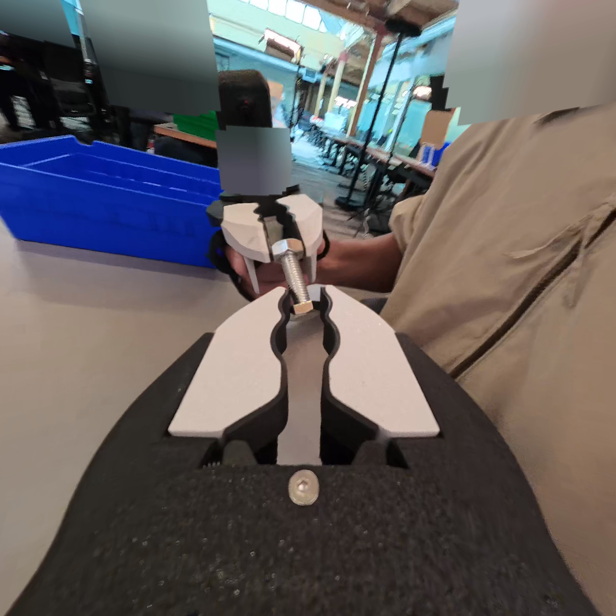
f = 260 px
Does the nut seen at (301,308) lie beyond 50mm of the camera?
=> Yep
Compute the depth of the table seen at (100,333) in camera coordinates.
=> ~267mm
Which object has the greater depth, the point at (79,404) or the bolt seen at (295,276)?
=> The point at (79,404)
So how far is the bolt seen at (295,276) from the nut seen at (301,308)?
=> ~18mm
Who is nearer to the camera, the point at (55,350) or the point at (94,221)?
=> The point at (55,350)
